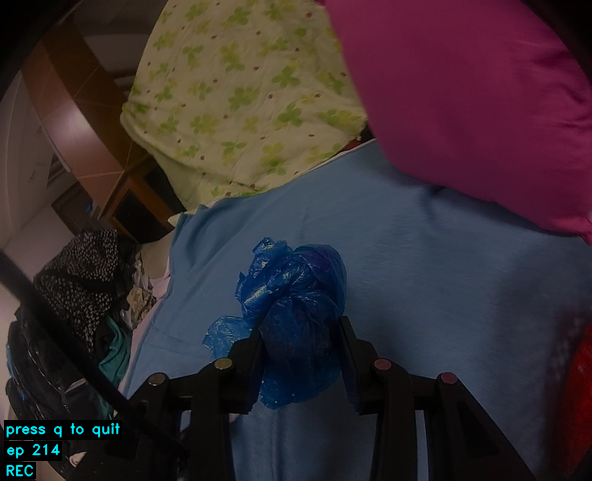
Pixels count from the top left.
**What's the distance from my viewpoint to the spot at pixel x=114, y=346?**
Looks like 505 mm.

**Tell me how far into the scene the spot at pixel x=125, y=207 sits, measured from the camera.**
The spot at pixel x=125, y=207 sits about 891 mm away.

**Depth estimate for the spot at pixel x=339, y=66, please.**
The spot at pixel x=339, y=66 sits about 480 mm away.

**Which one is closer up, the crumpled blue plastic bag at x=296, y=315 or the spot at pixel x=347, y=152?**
The crumpled blue plastic bag at x=296, y=315.

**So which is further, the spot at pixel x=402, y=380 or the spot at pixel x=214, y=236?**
I'd go with the spot at pixel x=214, y=236.

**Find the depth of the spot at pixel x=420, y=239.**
Somewhere near 233 mm.

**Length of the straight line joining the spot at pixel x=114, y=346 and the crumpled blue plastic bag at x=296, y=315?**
Looks like 750 mm.

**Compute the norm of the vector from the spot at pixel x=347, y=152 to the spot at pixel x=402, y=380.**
It's about 619 mm.

